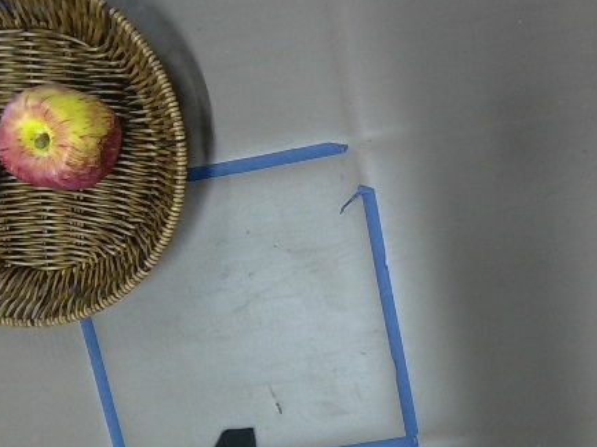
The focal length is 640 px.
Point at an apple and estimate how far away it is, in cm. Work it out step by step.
Pixel: (61, 138)
Edges: (45, 185), (72, 90)
Apparent size = sqrt((72 - 45)**2 + (185 - 90)**2) = 99 px
True size ~ 6.6 cm
Depth = focal length * true size / apparent size = 640 * 6.6 / 99 = 42.7 cm
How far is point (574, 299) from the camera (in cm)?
48.2
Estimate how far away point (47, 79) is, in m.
0.467
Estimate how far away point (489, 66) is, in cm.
45.8
